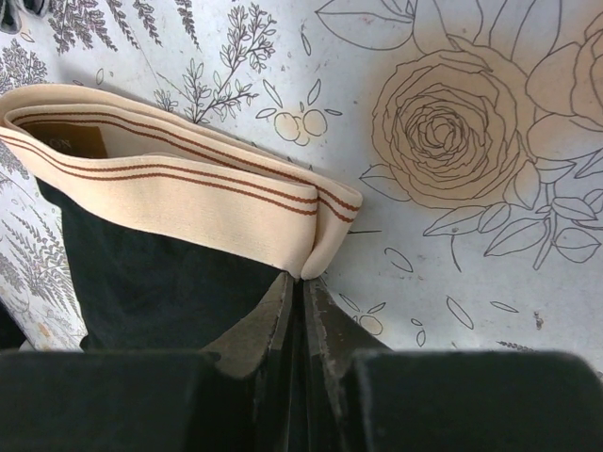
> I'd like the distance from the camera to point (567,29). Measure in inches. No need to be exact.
Maybe 3 in.
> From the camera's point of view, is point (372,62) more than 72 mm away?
yes
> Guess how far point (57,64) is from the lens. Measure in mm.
Estimated at 178 mm.
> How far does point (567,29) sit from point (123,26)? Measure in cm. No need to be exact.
About 14 cm apart.
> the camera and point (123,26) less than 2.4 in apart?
no
